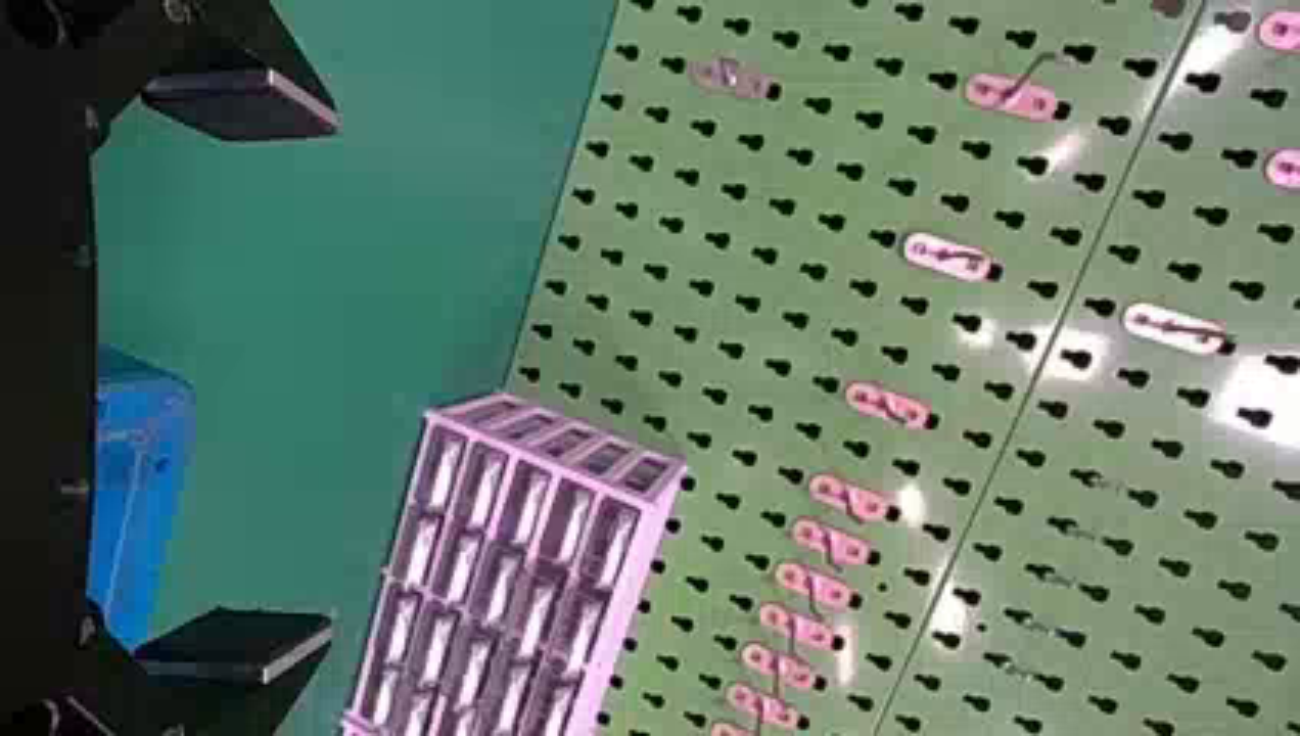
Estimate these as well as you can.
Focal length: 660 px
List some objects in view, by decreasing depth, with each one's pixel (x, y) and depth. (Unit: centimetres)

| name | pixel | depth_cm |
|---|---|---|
| pink pegboard hook | [758, 657] | 70.0 |
| pink pegboard hook | [801, 630] | 68.5 |
| pink pegboard hook | [823, 590] | 67.5 |
| pink pegboard hook | [844, 550] | 66.5 |
| pink pegboard hook | [860, 504] | 65.8 |
| pink pegboard hook | [728, 75] | 64.3 |
| pink pegboard hook | [872, 400] | 64.3 |
| green metal pegboard | [850, 240] | 63.2 |
| pink pegboard hook | [921, 249] | 61.5 |
| pink pegboard hook | [997, 93] | 58.8 |
| pink storage rack | [528, 535] | 57.3 |
| pink pegboard hook | [1194, 335] | 57.2 |
| blue plastic bin | [145, 415] | 20.6 |

